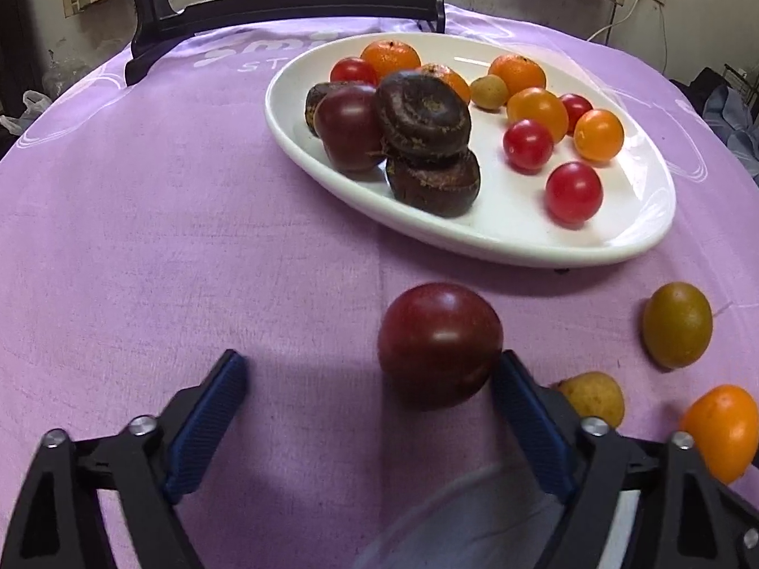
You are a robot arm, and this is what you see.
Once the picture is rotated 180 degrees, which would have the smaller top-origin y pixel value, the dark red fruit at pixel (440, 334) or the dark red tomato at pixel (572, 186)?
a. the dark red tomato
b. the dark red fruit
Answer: b
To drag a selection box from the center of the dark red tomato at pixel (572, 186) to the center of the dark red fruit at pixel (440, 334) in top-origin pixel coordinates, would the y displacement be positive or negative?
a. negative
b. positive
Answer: b
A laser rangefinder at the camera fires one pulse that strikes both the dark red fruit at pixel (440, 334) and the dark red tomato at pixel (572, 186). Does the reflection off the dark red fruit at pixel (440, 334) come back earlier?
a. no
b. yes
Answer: b
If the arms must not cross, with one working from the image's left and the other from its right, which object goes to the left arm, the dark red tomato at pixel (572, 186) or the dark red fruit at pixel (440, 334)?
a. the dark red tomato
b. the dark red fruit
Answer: b
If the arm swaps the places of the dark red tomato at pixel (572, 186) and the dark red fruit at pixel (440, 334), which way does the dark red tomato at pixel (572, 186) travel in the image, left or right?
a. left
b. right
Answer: a
